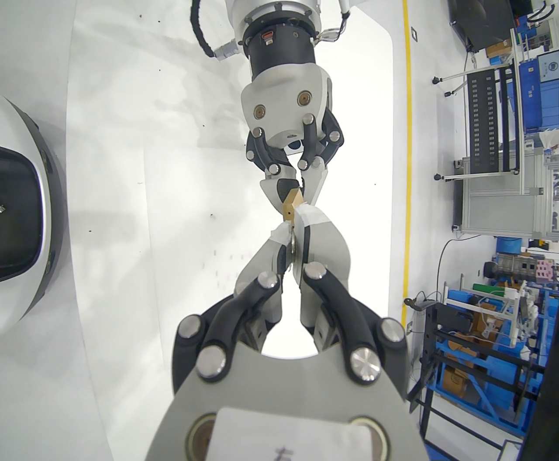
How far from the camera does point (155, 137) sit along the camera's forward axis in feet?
0.799

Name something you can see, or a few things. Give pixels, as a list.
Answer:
- lock (289, 206)

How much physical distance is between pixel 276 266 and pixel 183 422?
61 millimetres

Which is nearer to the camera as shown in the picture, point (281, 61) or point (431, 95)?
point (281, 61)

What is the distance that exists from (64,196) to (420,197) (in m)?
2.616

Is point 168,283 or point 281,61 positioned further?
point 168,283

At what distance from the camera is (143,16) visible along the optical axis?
0.732ft

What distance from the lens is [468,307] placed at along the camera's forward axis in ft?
7.807

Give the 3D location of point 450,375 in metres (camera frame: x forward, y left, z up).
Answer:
(2.165, -1.875, -1.673)

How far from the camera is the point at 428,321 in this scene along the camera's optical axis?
1.998 meters

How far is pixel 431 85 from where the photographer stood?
2.340 meters

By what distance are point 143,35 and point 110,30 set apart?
0.036 meters

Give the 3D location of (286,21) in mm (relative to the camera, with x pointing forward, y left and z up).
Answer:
(154, -4, 161)

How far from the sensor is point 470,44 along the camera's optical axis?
130.19 inches

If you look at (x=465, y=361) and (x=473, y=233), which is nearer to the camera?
(x=465, y=361)

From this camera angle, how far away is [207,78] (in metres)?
0.269

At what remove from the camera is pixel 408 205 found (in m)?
2.026

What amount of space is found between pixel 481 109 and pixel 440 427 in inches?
141.16
